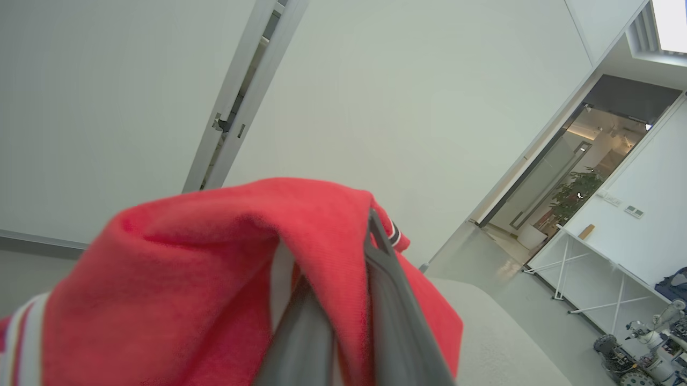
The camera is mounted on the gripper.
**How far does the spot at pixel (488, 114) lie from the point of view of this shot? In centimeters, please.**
86.4 centimeters, roughly.

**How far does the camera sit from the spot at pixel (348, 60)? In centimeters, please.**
Maybe 61.6 centimeters.

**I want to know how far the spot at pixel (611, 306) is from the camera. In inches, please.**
Estimated at 104.2 inches.

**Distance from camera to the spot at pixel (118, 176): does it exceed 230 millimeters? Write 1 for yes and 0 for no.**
1

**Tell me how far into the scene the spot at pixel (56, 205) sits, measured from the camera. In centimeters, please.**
About 54.8 centimeters from the camera.

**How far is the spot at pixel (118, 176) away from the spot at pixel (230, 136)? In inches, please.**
10.1 inches

